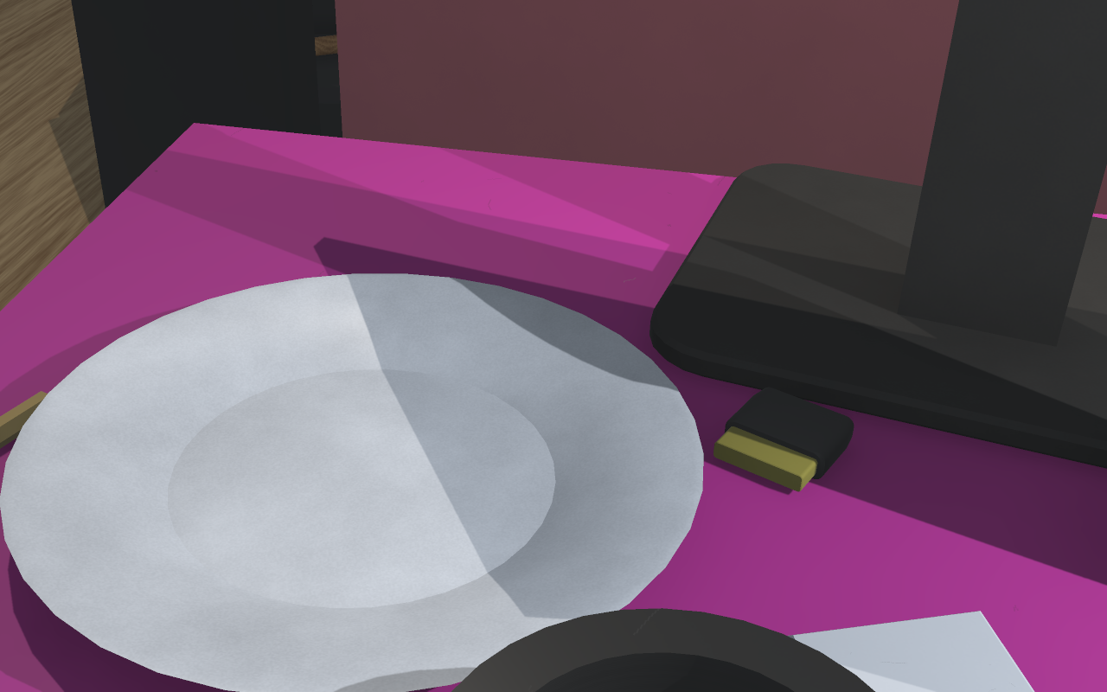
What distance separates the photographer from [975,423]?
0.43m

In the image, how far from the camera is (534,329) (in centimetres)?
45.5

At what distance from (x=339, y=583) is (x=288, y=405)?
0.286 feet

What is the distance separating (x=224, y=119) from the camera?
1495mm

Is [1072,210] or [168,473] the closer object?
[168,473]

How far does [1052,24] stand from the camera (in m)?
0.41

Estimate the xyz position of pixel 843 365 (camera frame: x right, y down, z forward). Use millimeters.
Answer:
(98, 7, 449)

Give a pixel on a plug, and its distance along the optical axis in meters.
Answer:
[783,438], 0.412 meters

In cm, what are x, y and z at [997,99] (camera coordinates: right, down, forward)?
(14.3, -7.9, 42.9)

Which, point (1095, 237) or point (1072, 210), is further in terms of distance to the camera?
point (1095, 237)

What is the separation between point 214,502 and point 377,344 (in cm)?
9.0

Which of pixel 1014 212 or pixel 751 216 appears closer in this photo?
pixel 1014 212

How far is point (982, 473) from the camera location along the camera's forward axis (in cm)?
41.7

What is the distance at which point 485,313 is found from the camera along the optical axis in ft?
1.52

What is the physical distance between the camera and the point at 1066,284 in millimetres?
451

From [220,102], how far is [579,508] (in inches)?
47.54

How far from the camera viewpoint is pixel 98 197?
2095mm

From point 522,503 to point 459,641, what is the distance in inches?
2.68
